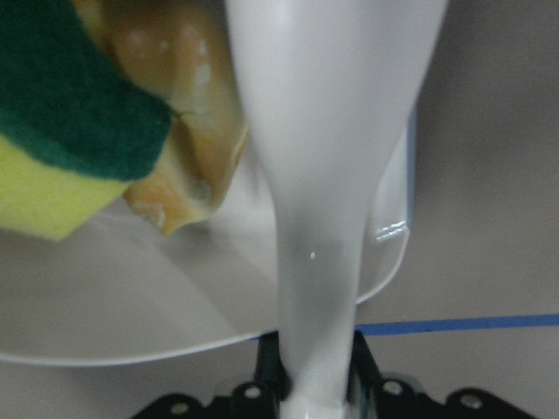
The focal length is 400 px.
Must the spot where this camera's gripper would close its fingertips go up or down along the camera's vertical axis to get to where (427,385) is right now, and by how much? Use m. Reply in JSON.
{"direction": "down", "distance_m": 0.052}

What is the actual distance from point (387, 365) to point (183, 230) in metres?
0.148

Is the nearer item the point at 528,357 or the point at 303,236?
the point at 303,236

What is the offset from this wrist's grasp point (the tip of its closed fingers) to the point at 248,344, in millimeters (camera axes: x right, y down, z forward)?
(-31, 19, 71)

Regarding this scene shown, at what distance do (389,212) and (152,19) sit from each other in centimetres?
12.2

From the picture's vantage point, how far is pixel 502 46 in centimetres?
13.4

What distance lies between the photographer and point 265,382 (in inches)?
4.62

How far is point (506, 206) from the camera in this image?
172 mm

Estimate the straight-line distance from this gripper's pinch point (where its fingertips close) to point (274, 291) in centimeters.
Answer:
4.8

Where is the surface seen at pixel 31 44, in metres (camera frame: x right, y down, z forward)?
(-0.045, -0.029, 0.072)

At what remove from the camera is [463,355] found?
9.23 inches

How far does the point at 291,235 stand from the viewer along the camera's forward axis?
0.114 meters

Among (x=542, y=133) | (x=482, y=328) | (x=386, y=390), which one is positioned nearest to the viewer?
(x=386, y=390)

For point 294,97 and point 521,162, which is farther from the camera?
point 521,162

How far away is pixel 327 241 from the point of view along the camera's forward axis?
11.4cm

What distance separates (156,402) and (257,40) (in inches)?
3.63

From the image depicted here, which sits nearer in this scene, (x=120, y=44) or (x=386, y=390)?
(x=120, y=44)

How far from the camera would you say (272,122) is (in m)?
0.090

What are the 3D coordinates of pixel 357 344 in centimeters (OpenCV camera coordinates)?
(2.6, 4.9, 14.3)

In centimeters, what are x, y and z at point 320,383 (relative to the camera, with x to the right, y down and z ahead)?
(1.2, 5.8, 13.3)

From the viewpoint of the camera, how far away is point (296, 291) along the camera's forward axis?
123 millimetres

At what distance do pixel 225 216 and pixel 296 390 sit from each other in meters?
0.078

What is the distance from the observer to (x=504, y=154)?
0.517 ft

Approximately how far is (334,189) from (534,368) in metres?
0.221

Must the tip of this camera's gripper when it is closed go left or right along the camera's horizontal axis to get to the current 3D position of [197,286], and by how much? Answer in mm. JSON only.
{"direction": "left", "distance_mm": 55}

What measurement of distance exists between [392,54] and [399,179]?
0.091 metres

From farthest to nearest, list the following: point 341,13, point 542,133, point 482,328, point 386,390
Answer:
point 482,328 > point 542,133 > point 386,390 > point 341,13
